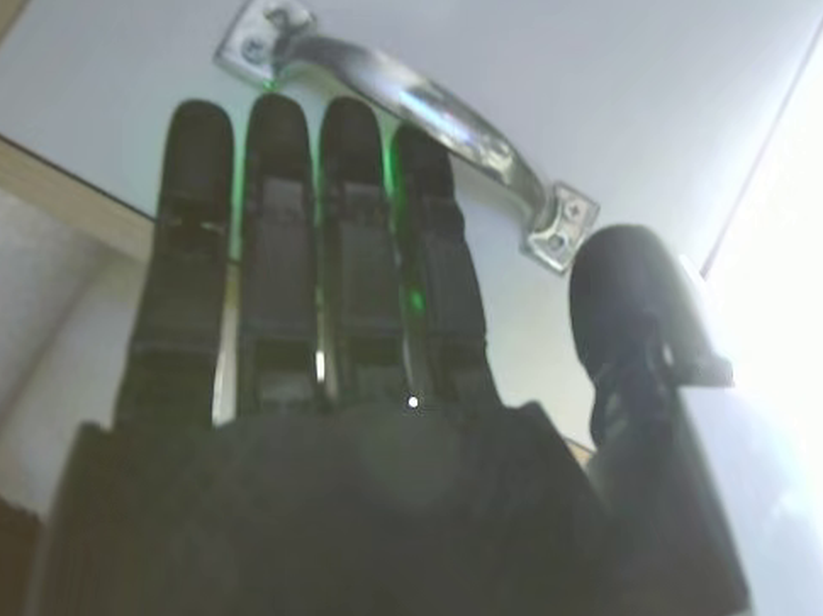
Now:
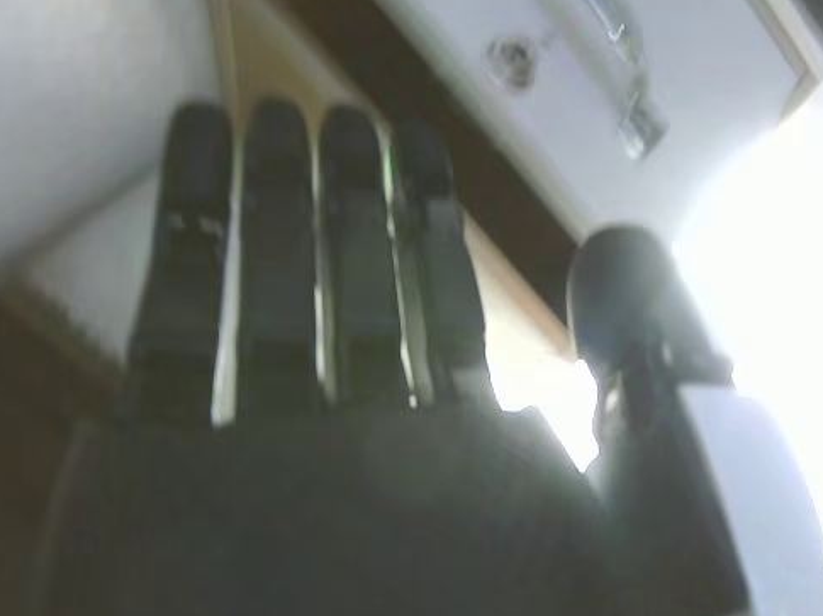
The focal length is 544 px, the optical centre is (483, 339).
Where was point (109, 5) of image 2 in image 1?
out of view
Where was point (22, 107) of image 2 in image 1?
out of view
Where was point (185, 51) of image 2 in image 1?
out of view
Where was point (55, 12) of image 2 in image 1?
out of view
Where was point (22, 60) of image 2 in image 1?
out of view
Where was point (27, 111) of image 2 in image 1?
out of view
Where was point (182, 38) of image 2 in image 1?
out of view
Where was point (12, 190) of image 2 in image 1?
out of view
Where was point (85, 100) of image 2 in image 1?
out of view
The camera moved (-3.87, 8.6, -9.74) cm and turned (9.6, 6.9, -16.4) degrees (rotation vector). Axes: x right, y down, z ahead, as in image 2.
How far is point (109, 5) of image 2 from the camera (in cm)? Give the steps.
In image 1: out of view, so can't triangulate
Estimated depth ≈ 21.8 cm
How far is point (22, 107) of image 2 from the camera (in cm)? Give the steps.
In image 1: out of view, so can't triangulate
Estimated depth ≈ 23.0 cm
